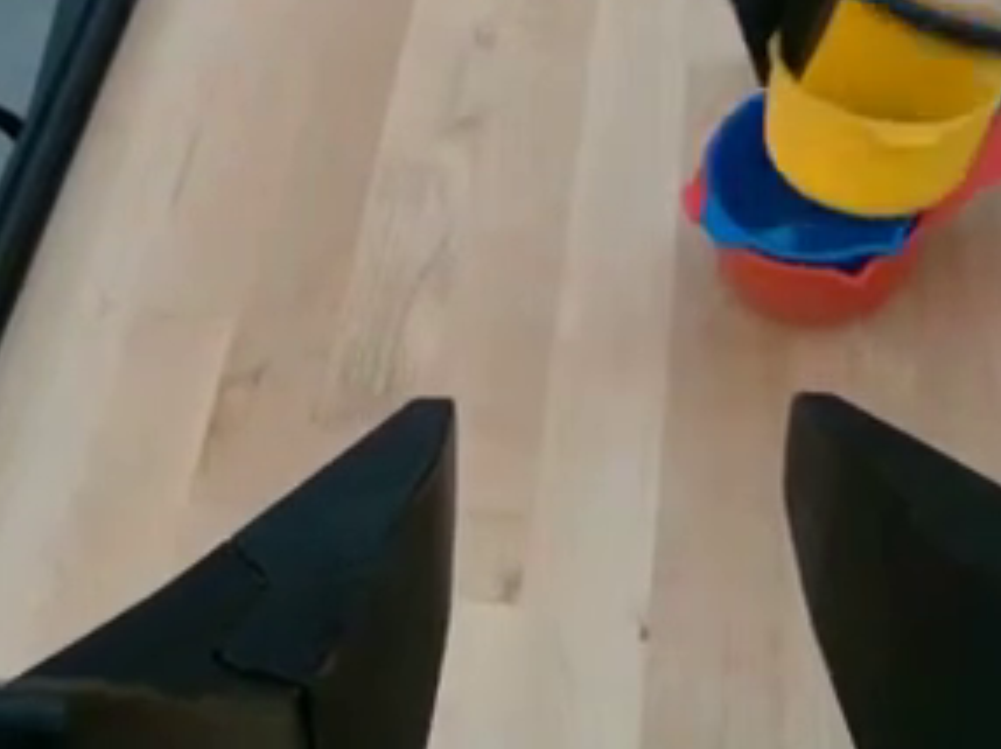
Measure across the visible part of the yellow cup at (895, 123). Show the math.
True span ≈ 7.2 cm
Edges: (771, 73), (975, 156)
Span in pixels = √((975 - 771)² + (156 - 73)²) = 220 px
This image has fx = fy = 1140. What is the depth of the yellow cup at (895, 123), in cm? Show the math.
Distance from the camera = focal length × true span / span in pixels = 1140 × 7.2 / 220 = 37.3 cm
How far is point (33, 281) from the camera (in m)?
0.528
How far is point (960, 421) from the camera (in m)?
0.414
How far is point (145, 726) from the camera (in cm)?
3.7
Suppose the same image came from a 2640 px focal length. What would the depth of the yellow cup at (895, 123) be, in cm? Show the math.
Distance from the camera = focal length × true span / span in pixels = 2640 × 7.2 / 220 = 86.4 cm
